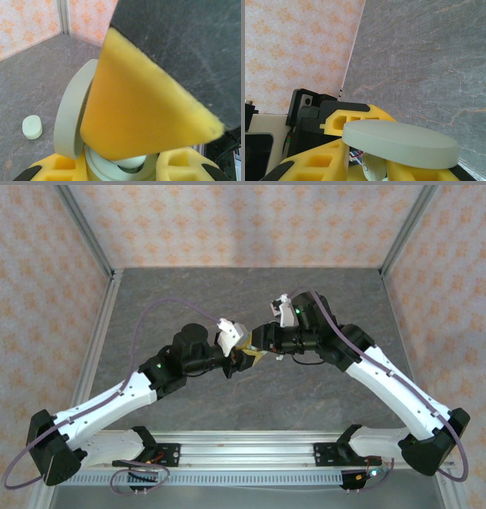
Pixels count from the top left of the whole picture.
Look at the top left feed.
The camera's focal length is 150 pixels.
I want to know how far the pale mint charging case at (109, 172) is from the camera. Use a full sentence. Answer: Along the camera's viewing axis, the pale mint charging case at (109, 172) is 6.5 cm out.
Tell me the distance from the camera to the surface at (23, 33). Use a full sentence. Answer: The distance from the camera to the surface at (23, 33) is 61.2 cm.
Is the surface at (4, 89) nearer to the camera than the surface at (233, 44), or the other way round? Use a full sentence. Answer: Of the surface at (233, 44) and the surface at (4, 89), the one in front from the camera's view is the surface at (233, 44).
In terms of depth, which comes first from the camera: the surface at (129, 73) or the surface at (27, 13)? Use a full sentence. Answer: Comparing the surface at (129, 73) and the surface at (27, 13), the smaller distance from the camera belongs to the surface at (129, 73).
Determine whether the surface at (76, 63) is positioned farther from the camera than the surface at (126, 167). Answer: yes
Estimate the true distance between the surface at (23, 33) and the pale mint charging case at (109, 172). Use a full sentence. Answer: The distance from the surface at (23, 33) to the pale mint charging case at (109, 172) is 72.5 cm.
